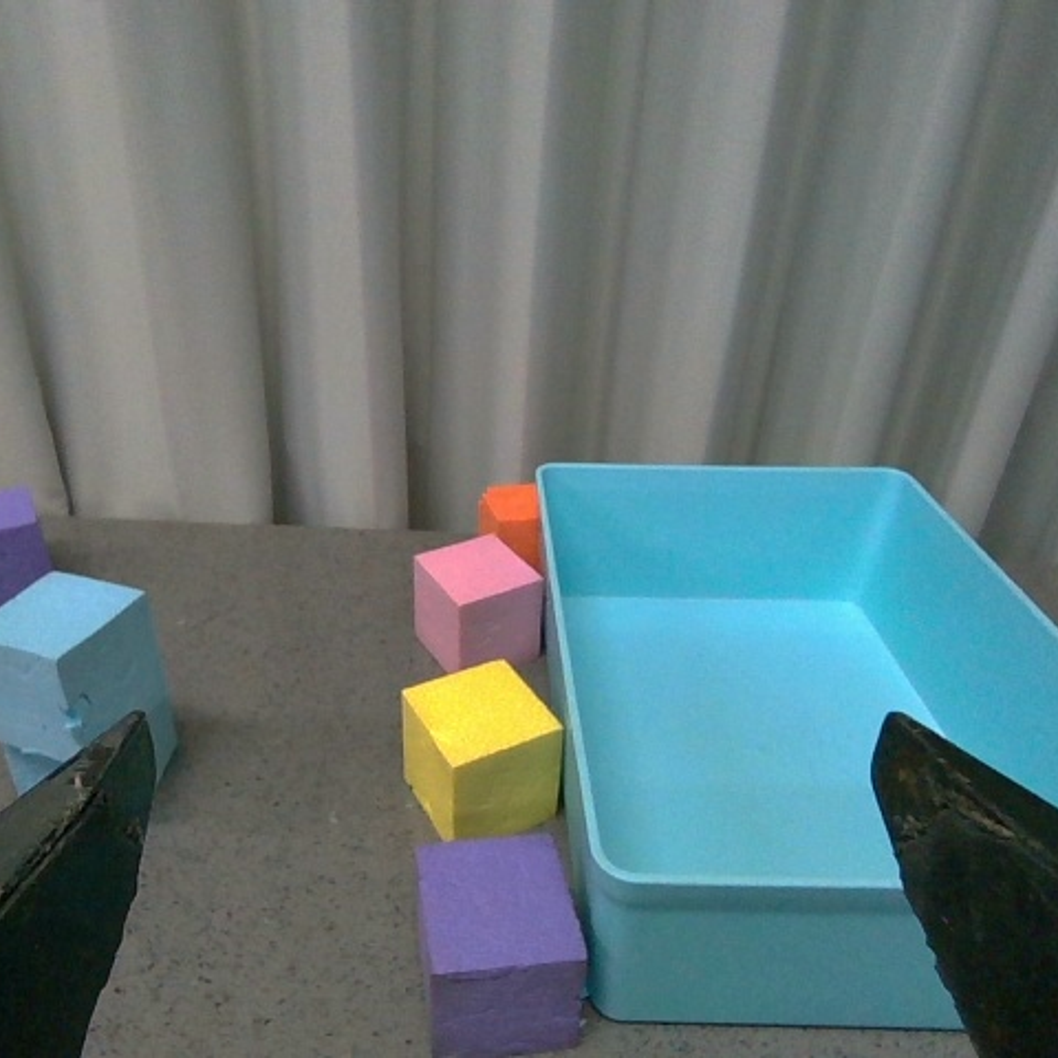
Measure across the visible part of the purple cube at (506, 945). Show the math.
Real span ≈ 5.9 cm
Edge pixels: (423, 955), (583, 937)
Apparent span = sqrt((583 - 423)^2 + (955 - 937)^2) = 161 px
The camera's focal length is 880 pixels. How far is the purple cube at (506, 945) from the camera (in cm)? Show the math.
Depth = focal length * real span / apparent span = 880 * 5.9 / 161 = 32.2 cm
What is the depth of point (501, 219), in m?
0.609
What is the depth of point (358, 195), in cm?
58.6
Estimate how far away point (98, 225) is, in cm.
60.6
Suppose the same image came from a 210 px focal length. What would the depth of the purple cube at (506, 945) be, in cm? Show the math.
Depth = focal length * real span / apparent span = 210 * 5.9 / 161 = 7.7 cm
